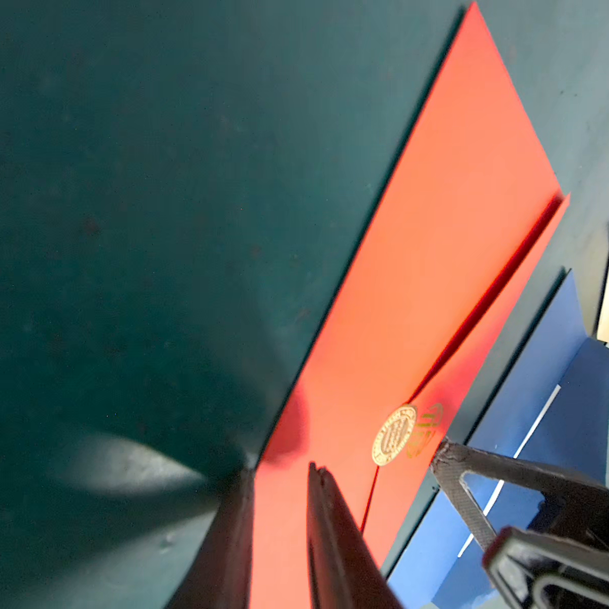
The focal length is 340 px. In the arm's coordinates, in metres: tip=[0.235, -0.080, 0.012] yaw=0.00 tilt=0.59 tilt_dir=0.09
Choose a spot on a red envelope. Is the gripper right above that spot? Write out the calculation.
Red envelope: at (470, 210)
Going straight down, the gripper lands at: (274, 471)
Error right in the image ≈ 0.077 m
Error up in the image ≈ 0.062 m
Image right, in the arm's axes = (cos(yaw), sin(yaw)) = (cos(0.00), sin(0.00)) = (1.000, 0.000)
Image up, in the arm's axes = (-sin(yaw), cos(yaw)) = (0.000, 1.000)
Move = error right · image right + error up · image up = 0.077 · (1.000, 0.000) + 0.062 · (0.000, 1.000) = (0.077, 0.062) m
New position = tip + move = (0.235, -0.080) + (0.077, 0.062) = (0.312, -0.018) m
Length of the move = √(0.077² + 0.062²) = 0.099 m
Lined up (within 0.02 m)? 0.099 ≥ 0.02, so no
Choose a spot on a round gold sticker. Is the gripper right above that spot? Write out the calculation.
Round gold sticker: at (393, 436)
Going straight down, the gripper lands at: (274, 471)
Error right in the image ≈ 0.054 m
Error up in the image ≈ -0.017 m (measured in the arm's xy plane; from this camera angle, the point appears above the landing spot)
Image right, in the arm's axes = (cos(yaw), sin(yaw)) = (cos(0.00), sin(0.00)) = (1.000, 0.000)
Image up, in the arm's axes = (-sin(yaw), cos(yaw)) = (0.000, 1.000)
Move = error right · image right + error up · image up = 0.054 · (1.000, 0.000) + (-0.017) · (0.000, 1.000) = (0.054, -0.017) m
New position = tip + move = (0.235, -0.080) + (0.054, -0.017) = (0.289, -0.097) m
Length of the move = √(0.054² + (-0.017)²) = 0.057 m
Lined up (within 0.02 m)? 0.057 ≥ 0.02, so no
